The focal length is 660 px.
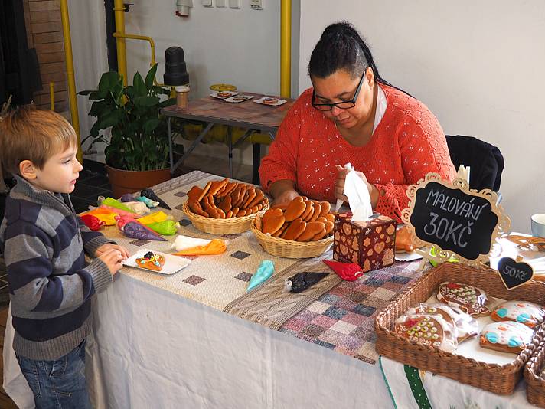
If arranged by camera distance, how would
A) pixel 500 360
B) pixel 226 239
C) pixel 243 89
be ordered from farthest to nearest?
pixel 243 89 > pixel 226 239 > pixel 500 360

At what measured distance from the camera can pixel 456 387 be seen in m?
1.32

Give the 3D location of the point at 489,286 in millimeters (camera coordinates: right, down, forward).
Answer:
(538, 202, 1629)

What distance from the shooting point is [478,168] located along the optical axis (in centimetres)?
251

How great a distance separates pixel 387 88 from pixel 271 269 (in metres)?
0.91

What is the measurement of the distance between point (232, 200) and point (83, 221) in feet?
1.54

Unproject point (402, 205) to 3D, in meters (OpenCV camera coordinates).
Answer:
(0.42, 0.00, 2.13)

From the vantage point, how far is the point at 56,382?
5.99 feet

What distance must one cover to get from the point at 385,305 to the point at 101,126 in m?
3.02

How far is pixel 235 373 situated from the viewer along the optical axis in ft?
5.68

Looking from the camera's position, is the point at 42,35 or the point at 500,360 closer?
the point at 500,360

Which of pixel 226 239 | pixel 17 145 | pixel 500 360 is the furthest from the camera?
pixel 226 239

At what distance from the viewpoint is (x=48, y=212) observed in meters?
1.69

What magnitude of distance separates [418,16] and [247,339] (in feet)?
6.60

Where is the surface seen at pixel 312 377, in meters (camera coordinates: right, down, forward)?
(0.10, 0.42, 1.59)

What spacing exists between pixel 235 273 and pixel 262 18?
2842 millimetres

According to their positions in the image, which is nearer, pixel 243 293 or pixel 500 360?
pixel 500 360

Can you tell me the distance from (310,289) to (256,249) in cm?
30

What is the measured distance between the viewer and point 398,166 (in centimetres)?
224

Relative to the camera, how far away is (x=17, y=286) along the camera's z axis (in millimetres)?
1616

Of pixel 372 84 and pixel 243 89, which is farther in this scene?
pixel 243 89

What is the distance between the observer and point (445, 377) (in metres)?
1.33

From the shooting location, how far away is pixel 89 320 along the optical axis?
188cm
